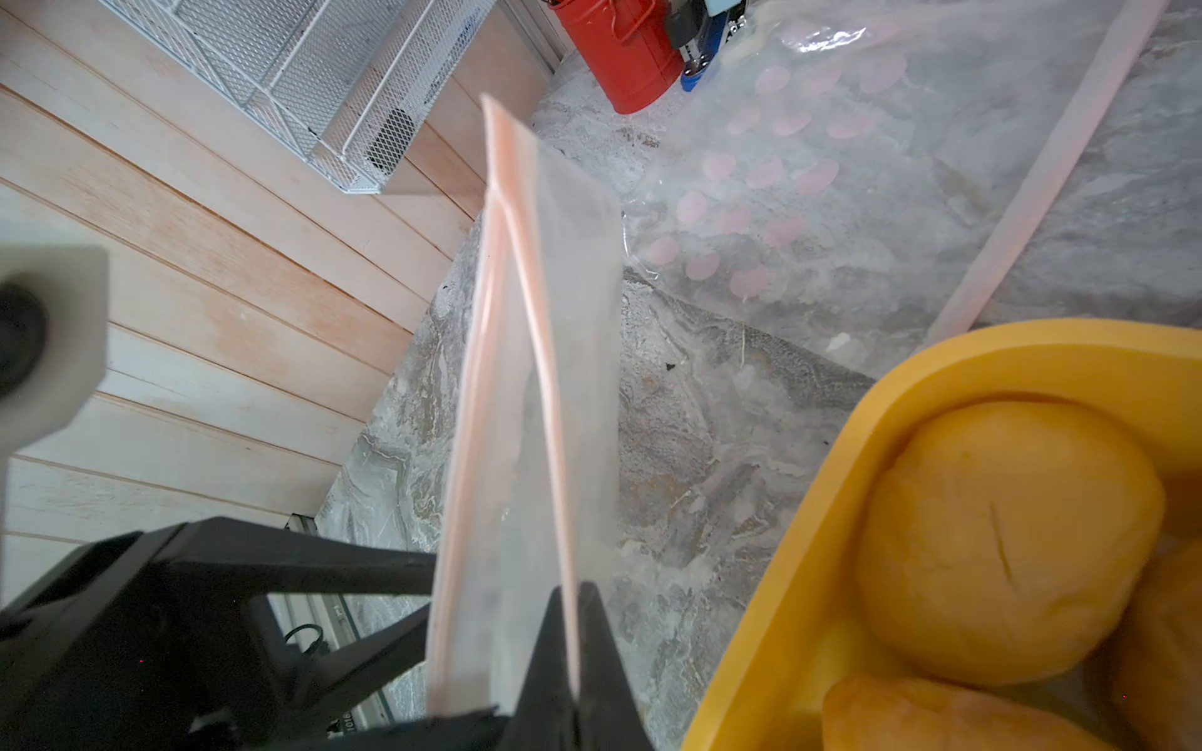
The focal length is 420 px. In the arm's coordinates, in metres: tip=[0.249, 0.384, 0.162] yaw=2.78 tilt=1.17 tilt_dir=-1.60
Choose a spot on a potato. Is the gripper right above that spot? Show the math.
Potato: pixel (1016, 507)
Where the gripper would land: (776, 643)
Offset right in the image ≈ 0.090 m
Offset up in the image ≈ 0.025 m
Image right, in the arm's axes = (cos(yaw), sin(yaw)) = (cos(2.78), sin(2.78)) = (-0.935, 0.354)
Image up, in the arm's axes = (-sin(yaw), cos(yaw)) = (-0.354, -0.935)
Move = offset right × image right + offset up × image up = 0.090 × (-0.935, 0.354) + 0.025 × (-0.354, -0.935) = (-0.093, 0.008) m
Target = tip + move = (0.249, 0.384) + (-0.093, 0.008) = (0.156, 0.392) m
Length of the move = √((-0.093)² + 0.008²) = 0.093 m
Lined up (within 0.02 m)? 0.093 ≥ 0.02, so no
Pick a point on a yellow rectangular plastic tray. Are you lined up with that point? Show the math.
Yellow rectangular plastic tray: pixel (949, 377)
Where the gripper would land: (776, 643)
Offset right in the image ≈ 0.090 m
Offset up in the image ≈ 0.064 m
Image right, in the arm's axes = (cos(yaw), sin(yaw)) = (cos(2.78), sin(2.78)) = (-0.935, 0.354)
Image up, in the arm's axes = (-sin(yaw), cos(yaw)) = (-0.354, -0.935)
Move = offset right × image right + offset up × image up = 0.090 × (-0.935, 0.354) + 0.064 × (-0.354, -0.935) = (-0.107, -0.028) m
Target = tip + move = (0.249, 0.384) + (-0.107, -0.028) = (0.142, 0.356) m
Length of the move = √((-0.107)² + (-0.028)²) = 0.111 m
Lined up (within 0.02 m)? 0.111 ≥ 0.02, so no
